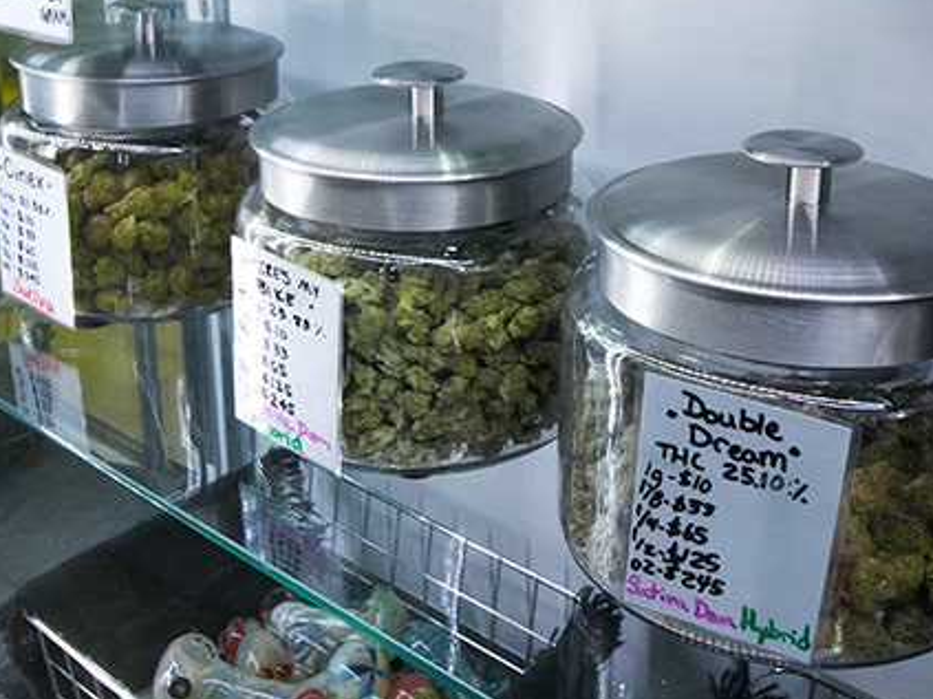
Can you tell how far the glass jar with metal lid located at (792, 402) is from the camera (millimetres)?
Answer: Approximately 442 millimetres.
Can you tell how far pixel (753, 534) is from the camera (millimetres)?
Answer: Approximately 448 millimetres.
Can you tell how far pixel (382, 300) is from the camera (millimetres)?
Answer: Approximately 545 millimetres.
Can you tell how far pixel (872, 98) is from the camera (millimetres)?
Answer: Approximately 575 millimetres.
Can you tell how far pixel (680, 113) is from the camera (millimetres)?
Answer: Approximately 636 millimetres.
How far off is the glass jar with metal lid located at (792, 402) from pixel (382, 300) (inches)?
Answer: Approximately 6.5 inches.
